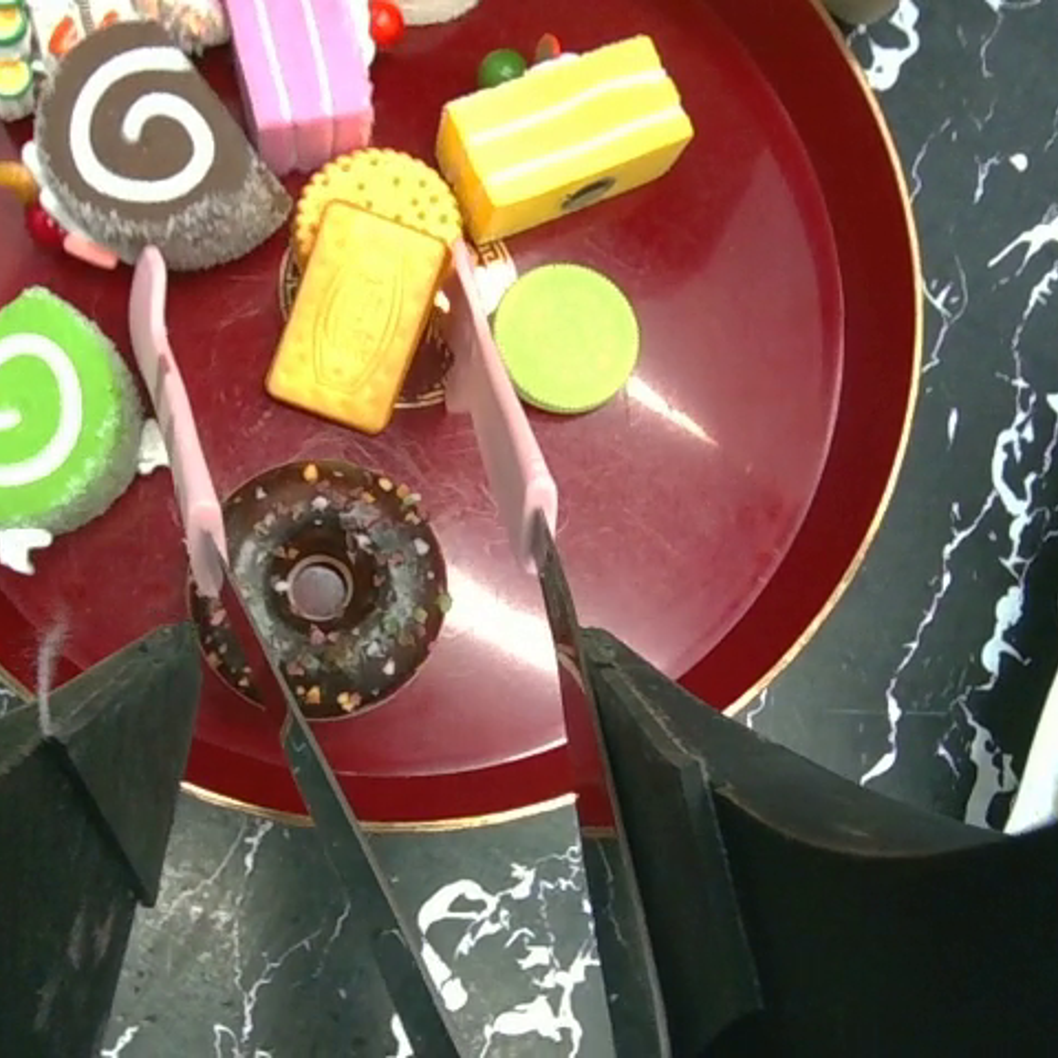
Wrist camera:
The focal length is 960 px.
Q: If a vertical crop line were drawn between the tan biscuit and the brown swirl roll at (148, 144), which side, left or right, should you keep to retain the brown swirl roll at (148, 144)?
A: Left
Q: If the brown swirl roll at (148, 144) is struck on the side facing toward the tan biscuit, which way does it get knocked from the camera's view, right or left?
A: Left
